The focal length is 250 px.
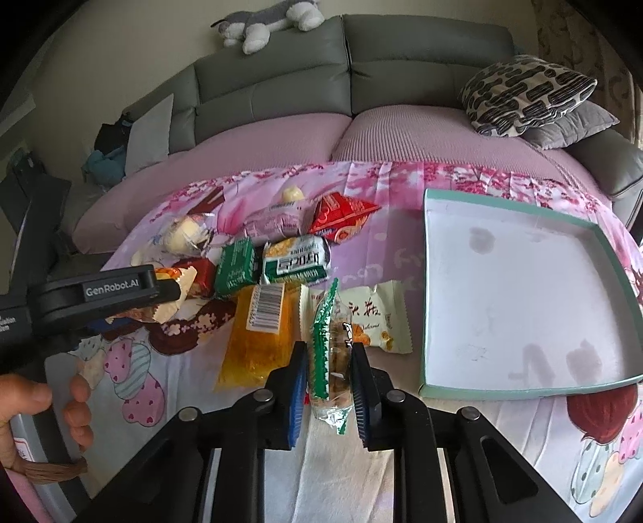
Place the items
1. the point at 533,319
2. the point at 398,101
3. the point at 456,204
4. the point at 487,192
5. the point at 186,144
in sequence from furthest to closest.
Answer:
1. the point at 186,144
2. the point at 398,101
3. the point at 487,192
4. the point at 456,204
5. the point at 533,319

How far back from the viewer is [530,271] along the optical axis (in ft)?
0.644

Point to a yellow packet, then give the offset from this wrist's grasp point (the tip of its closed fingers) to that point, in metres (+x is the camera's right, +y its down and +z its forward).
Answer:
[261,334], offset (-0.047, -0.001, 0.041)

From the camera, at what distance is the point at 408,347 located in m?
0.175

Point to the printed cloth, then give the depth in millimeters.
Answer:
[402, 257], 242 millimeters

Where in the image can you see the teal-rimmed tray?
[522, 390]

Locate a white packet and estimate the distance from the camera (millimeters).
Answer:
[377,317], 189 millimeters

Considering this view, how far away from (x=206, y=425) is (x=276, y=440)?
0.024 metres

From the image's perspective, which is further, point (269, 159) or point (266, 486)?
point (269, 159)

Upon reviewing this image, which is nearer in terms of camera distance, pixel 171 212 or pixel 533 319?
pixel 533 319

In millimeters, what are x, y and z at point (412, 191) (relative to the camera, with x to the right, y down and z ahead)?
(118, -126, 307)

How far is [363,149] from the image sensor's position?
464mm

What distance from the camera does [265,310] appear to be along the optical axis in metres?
0.180

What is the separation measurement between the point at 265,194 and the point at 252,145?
0.387 metres

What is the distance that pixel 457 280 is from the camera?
0.209 meters

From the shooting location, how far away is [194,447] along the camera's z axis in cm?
5.2

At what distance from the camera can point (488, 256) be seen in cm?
22.0

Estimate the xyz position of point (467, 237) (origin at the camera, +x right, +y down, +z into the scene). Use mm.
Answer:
(159, -52, 242)

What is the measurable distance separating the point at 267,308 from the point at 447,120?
661mm

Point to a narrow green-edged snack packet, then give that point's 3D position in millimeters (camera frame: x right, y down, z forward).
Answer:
[331, 354], at (2, 31, 105)

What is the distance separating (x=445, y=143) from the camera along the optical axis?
0.415 meters

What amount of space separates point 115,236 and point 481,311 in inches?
45.25
